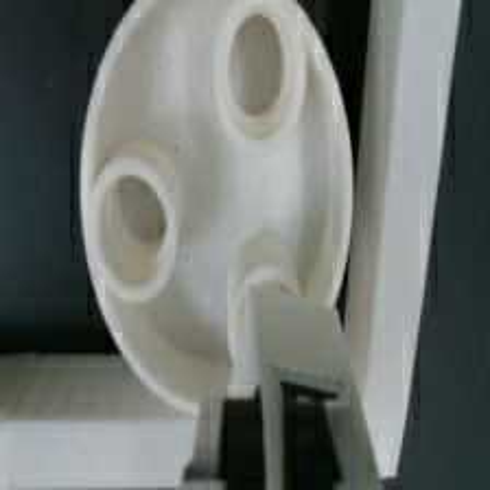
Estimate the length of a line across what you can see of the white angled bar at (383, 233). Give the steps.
True size ≈ 3.0 cm
Endpoints: (356, 231), (430, 239)
Apparent size = √((430 - 356)² + (239 - 231)²) = 74 px
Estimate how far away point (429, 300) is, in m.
0.178
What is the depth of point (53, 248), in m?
0.158
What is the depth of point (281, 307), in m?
0.090
